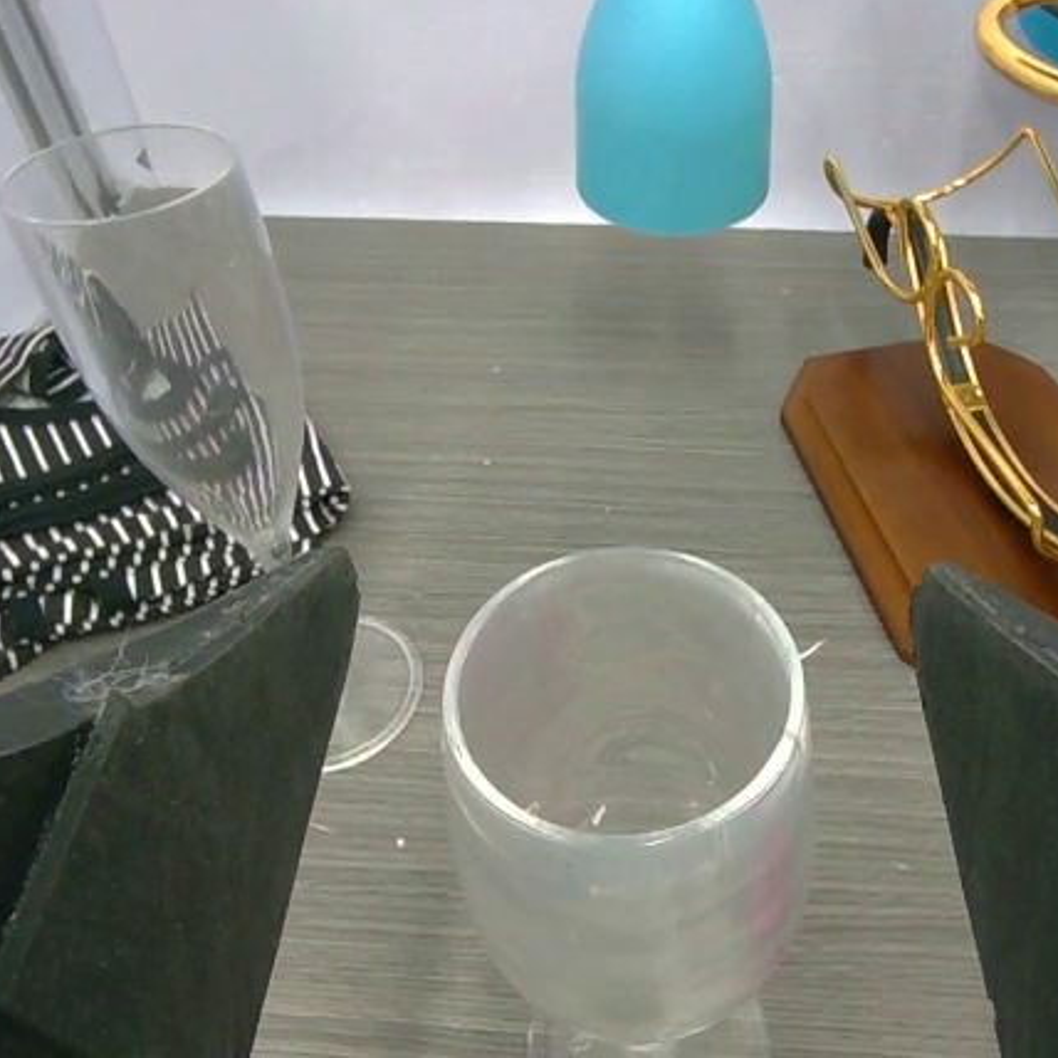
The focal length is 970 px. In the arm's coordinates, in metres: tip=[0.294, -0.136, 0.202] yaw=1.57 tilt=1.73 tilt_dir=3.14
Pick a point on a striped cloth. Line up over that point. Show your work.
Striped cloth: pixel (16, 532)
Spot straight below the gripper: (630, 1028)
Offset right in the picture ≈ -0.258 m
Offset up in the picture ≈ 0.182 m
Picture right, in the arm's axes = (cos(yaw), sin(yaw)) = (cos(1.57), sin(1.57)) = (0.001, 1.000)
Picture up, in the arm's axes = (-sin(yaw), cos(yaw)) = (-1.000, 0.001)
Move = offset right × picture right + offset up × picture up = -0.258 × (0.001, 1.000) + 0.182 × (-1.000, 0.001) = (-0.182, -0.258) m
Goal = tip + move = (0.294, -0.136) + (-0.182, -0.258) = (0.112, -0.394) m
Length of the move = √((-0.182)² + (-0.258)²) = 0.316 m
Lined up before the move (within 0.02 m)? 0.316 ≥ 0.02, so no
